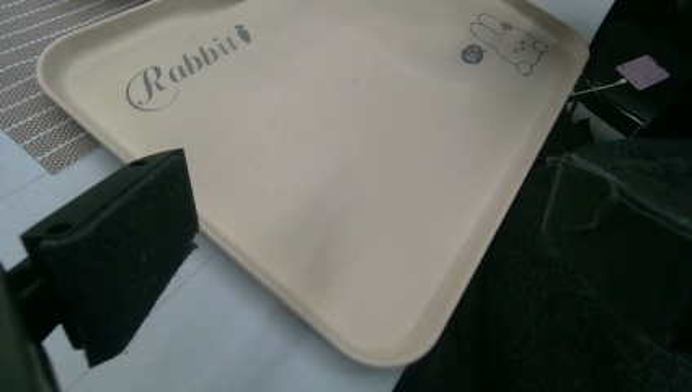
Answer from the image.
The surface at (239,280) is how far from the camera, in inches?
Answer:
Roughly 6.8in
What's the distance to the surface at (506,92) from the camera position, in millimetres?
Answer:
Roughly 289mm
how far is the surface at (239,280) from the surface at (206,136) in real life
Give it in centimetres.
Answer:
Roughly 8.7cm
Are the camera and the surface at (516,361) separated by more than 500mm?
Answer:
Nope
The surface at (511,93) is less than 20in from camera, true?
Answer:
Yep
